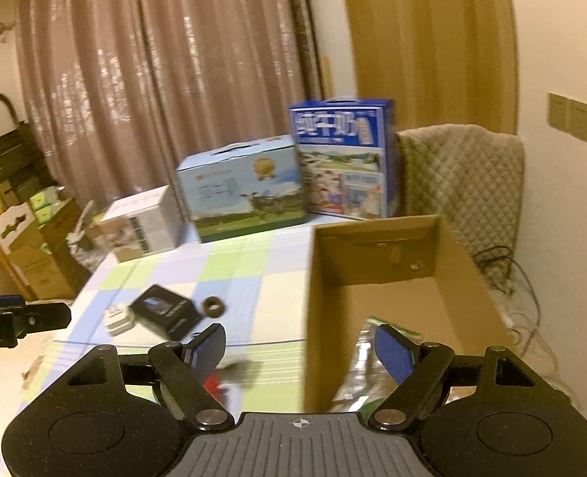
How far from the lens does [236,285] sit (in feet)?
1.949

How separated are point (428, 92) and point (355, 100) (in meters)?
0.216

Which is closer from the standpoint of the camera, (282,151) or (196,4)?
(282,151)

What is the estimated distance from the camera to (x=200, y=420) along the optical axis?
53 mm

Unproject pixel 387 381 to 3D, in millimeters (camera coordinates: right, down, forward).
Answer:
(109, 165, 315)

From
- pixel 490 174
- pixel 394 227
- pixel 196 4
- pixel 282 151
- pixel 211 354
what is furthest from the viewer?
pixel 196 4

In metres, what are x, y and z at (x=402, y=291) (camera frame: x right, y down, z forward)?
(0.189, 0.091, 0.497)

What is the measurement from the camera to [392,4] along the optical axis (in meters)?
0.549

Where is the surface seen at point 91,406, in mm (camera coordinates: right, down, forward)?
(-46, 37, 50)

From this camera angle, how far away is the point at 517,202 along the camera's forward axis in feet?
2.429

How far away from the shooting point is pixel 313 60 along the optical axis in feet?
4.271

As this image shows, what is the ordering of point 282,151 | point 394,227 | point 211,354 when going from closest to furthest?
point 211,354 → point 394,227 → point 282,151

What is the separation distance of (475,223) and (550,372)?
494 millimetres

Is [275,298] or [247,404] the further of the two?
[275,298]

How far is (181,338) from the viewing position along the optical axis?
484 mm

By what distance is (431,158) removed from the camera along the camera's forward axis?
0.708 metres

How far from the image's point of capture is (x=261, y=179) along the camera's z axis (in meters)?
0.679

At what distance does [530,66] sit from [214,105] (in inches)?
55.42

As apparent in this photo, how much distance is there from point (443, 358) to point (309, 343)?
0.828ft

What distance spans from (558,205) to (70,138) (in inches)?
91.99

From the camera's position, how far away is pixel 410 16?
562 millimetres

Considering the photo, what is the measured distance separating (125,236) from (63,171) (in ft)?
4.815

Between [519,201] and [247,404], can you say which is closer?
[247,404]
